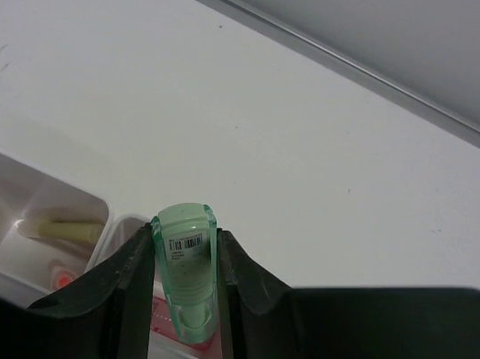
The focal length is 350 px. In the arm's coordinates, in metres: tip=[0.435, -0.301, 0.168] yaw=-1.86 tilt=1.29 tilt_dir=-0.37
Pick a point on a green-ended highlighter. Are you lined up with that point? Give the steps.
Green-ended highlighter: at (185, 226)
Where the gripper would land if lowered straight down: (186, 238)
Gap right in the picture ≈ -0.004 m
Gap up in the picture ≈ 0.000 m
Picture right, in the arm's axes = (cos(yaw), sin(yaw)) = (cos(-1.86), sin(-1.86)) = (-0.285, -0.958)
Picture up, in the arm's axes = (-sin(yaw), cos(yaw)) = (0.958, -0.285)
Move = gap right × picture right + gap up × picture up = -0.004 × (-0.285, -0.958) + 0.000 × (0.958, -0.285) = (0.001, 0.004) m
New position = tip + move = (0.435, -0.301) + (0.001, 0.004) = (0.436, -0.297) m
Distance to move = √(0.001² + 0.004²) = 0.004 m
Lined up (within 0.02 m)? 0.004 < 0.02, so yes
